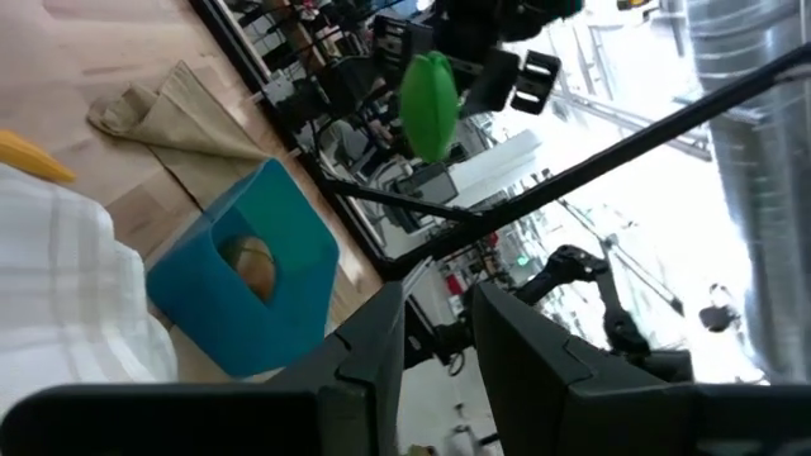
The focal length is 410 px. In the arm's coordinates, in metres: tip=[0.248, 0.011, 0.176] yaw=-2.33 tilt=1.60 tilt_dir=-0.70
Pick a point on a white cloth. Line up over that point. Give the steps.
White cloth: at (83, 336)
Going straight down, the gripper lands: below the image
Gap right in the image ~ -0.033 m
Gap up in the image ~ 0.072 m
Image right, in the arm's axes = (cos(yaw), sin(yaw)) = (cos(-2.33), sin(-2.33)) = (-0.688, -0.725)
Image up, in the arm's axes = (-sin(yaw), cos(yaw)) = (0.725, -0.688)
Move = gap right * image right + gap up * image up = -0.033 * (-0.688, -0.725) + 0.072 * (0.725, -0.688) = (0.075, -0.026) m
New position = tip + move = (0.248, 0.011) + (0.075, -0.026) = (0.323, -0.015) m
Length of the move = sqrt(0.075**2 + (-0.026)**2) = 0.079 m
Already lined up (within 0.02 m)? 0.079 >= 0.02, so no
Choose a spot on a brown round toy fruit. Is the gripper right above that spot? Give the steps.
Brown round toy fruit: at (243, 248)
Going straight down, the gripper lands: below the image
Gap right in the image ~ -0.021 m
Gap up in the image ~ 0.213 m
Image right, in the arm's axes = (cos(yaw), sin(yaw)) = (cos(-2.33), sin(-2.33)) = (-0.688, -0.725)
Image up, in the arm's axes = (-sin(yaw), cos(yaw)) = (0.725, -0.688)
Move = gap right * image right + gap up * image up = -0.021 * (-0.688, -0.725) + 0.213 * (0.725, -0.688) = (0.169, -0.131) m
New position = tip + move = (0.248, 0.011) + (0.169, -0.131) = (0.417, -0.120) m
Length of the move = sqrt(0.169**2 + (-0.131)**2) = 0.214 m
Lined up (within 0.02 m)? 0.214 >= 0.02, so no
